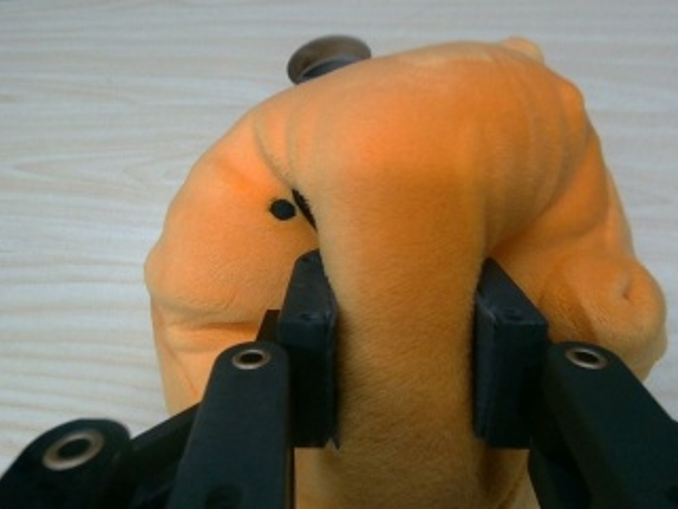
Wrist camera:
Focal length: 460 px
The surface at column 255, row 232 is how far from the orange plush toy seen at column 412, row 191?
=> Approximately 3.9 cm
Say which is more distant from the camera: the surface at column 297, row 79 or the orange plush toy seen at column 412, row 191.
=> The surface at column 297, row 79
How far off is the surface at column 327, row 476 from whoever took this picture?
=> Approximately 8.5 cm
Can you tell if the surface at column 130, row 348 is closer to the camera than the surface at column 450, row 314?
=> Nope
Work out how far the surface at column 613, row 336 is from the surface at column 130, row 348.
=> Approximately 17.9 cm
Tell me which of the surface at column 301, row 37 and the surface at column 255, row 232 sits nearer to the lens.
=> The surface at column 255, row 232
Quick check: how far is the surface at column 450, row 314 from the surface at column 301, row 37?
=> Approximately 25.5 cm
